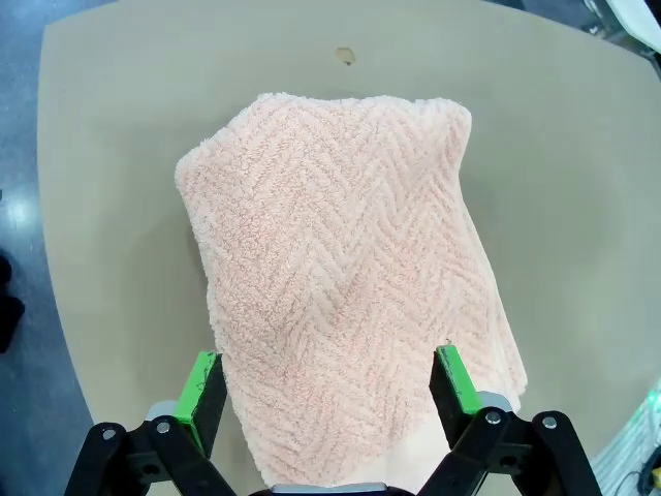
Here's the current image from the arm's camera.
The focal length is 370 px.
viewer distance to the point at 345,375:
0.202 metres
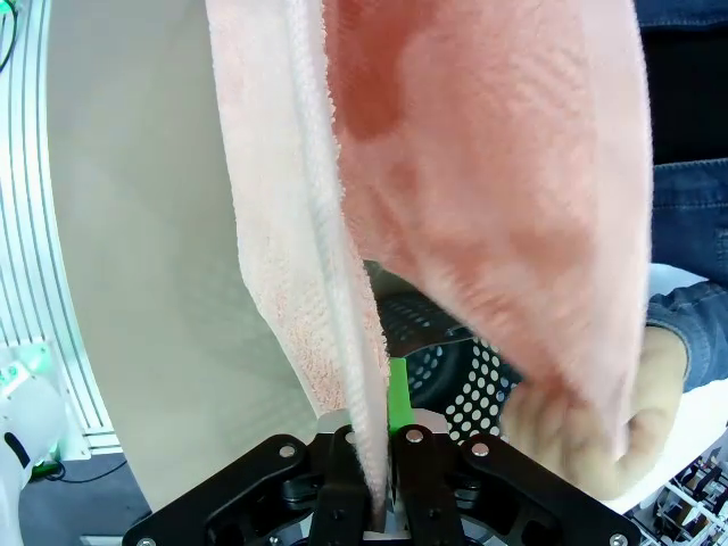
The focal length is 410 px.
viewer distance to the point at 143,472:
0.507 metres
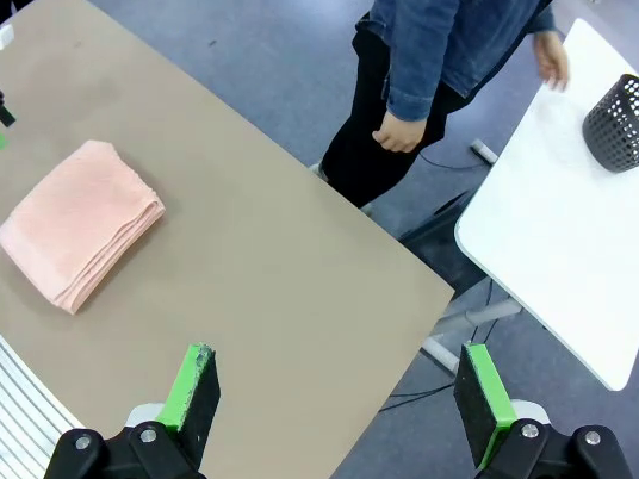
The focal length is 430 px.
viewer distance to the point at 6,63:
0.725 metres
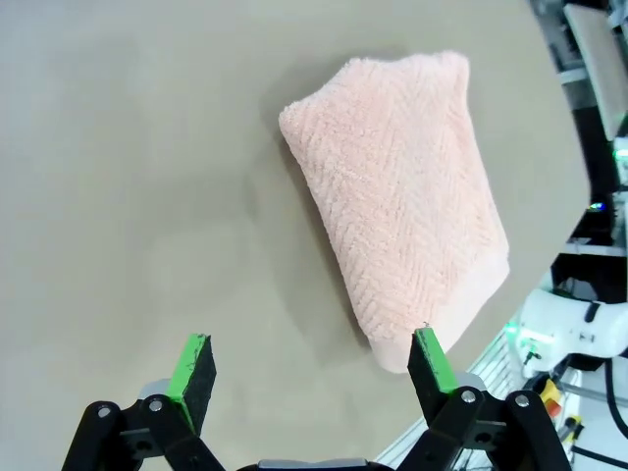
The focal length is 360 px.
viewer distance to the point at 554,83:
0.550 metres
